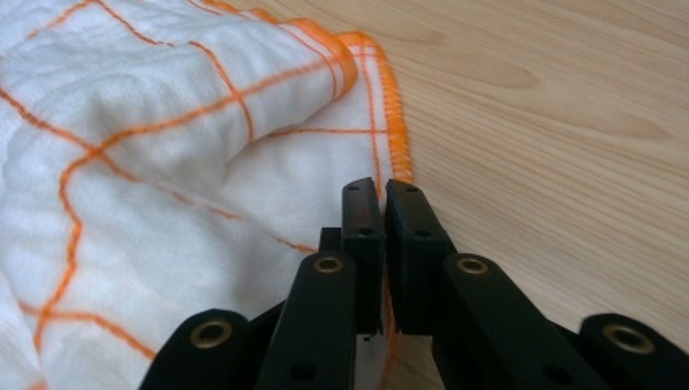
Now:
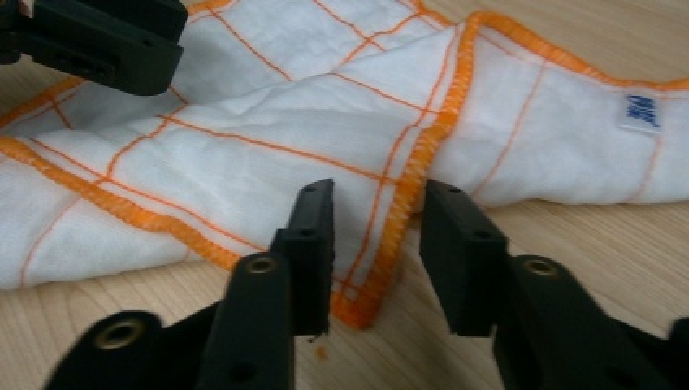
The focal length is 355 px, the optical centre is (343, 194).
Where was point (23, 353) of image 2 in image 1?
out of view
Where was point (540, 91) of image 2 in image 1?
[301, 54]
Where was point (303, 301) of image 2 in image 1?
on the gripper
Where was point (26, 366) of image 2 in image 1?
out of view
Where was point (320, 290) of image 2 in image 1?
on the gripper
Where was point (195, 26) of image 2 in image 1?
out of view
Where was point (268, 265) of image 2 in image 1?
on the gripper
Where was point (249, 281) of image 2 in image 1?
on the gripper
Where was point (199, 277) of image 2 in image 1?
out of view
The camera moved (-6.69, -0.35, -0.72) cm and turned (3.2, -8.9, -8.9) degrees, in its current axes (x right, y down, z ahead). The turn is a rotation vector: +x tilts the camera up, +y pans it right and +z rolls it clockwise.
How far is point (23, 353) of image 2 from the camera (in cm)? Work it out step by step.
In image 1: out of view, so can't triangulate
Depth ≈ 11.2 cm
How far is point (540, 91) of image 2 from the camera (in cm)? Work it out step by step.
In image 1: (301, 54)
Lens distortion: small
Without the rotation = (301, 54) rotated by (-3.2, 8.9, 8.9) degrees = (377, 76)
Disparity in x = 377 − 540 = -163 px
Pixels from centre = 377 − 343 = 34 px
Depth = (focal length × move right − pixels from centre × move ahead) / disparity = (355 × (-6.69) − 34 × (-0.72)) / (-163) = (-2374.95 − (-24.48)) / (-163) = -2350.47 / (-163) = 14.4 cm
